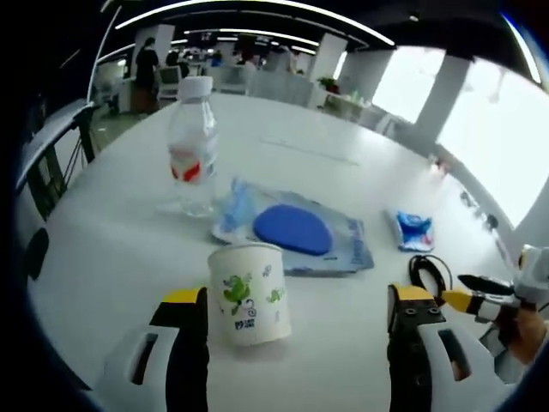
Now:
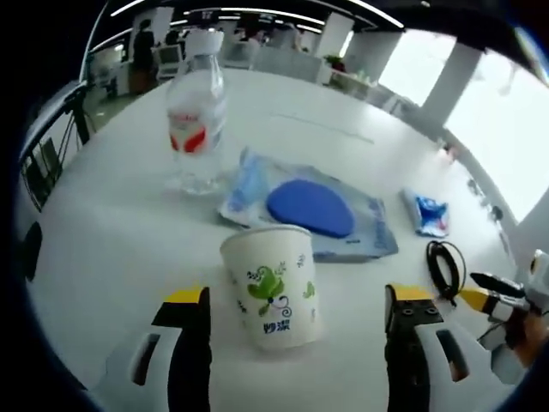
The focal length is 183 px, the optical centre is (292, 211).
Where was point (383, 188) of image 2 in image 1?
[366, 209]
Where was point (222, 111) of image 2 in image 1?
[213, 147]
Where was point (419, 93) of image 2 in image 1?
[410, 110]
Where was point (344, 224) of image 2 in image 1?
[322, 243]
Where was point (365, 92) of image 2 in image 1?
[358, 113]
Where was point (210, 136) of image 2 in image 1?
[204, 168]
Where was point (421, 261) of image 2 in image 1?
[404, 274]
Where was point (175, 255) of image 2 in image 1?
[174, 266]
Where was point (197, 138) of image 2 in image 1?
[193, 170]
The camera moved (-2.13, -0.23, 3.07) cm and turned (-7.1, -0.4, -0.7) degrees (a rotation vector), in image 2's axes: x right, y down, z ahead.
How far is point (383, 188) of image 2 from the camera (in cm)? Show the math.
Same point in image 1: (366, 209)
Lens distortion: too large to triangulate
Depth by eye ≈ 31.9 cm
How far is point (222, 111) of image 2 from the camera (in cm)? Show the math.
Same point in image 1: (213, 147)
Lens distortion: too large to triangulate
Depth by eye ≈ 14.5 cm
